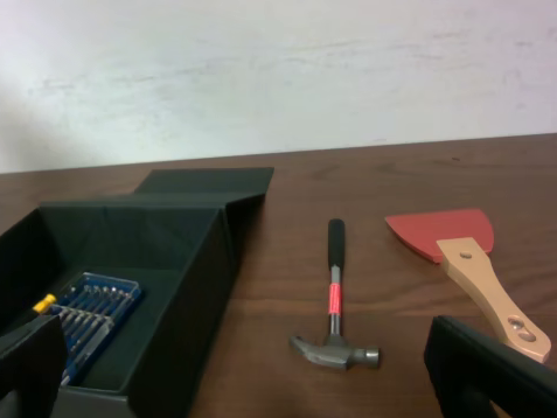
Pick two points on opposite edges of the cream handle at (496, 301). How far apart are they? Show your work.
True size ≈ 12.5 cm
Edges: (447, 239), (544, 361)
Size in pixels = √((544 − 447)² + (361 − 239)²) = 156 px
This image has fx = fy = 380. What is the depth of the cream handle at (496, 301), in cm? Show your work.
Depth = focal length × true size ÷ size in pixels = 380 × 12.5 ÷ 156 = 30.4 cm
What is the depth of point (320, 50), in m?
0.525
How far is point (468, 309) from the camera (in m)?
0.298
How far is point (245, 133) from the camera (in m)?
0.606
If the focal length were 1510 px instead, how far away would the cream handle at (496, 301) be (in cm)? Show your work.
Depth = focal length × true size ÷ size in pixels = 1510 × 12.5 ÷ 156 = 121.0 cm
